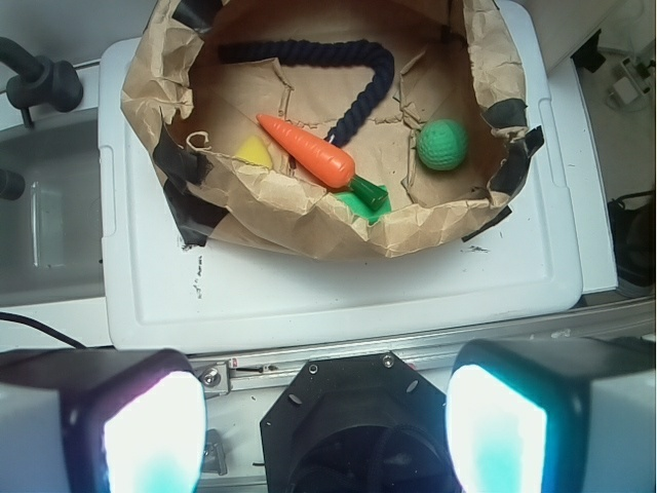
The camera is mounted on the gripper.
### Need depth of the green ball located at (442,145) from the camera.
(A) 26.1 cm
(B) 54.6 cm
A

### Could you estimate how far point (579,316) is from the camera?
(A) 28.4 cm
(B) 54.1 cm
A

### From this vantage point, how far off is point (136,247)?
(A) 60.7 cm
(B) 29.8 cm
B

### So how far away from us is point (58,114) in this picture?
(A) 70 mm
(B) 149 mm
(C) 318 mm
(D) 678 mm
C

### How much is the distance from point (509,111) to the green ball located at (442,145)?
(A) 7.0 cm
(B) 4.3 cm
A

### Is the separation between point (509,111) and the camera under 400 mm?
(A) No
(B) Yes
B

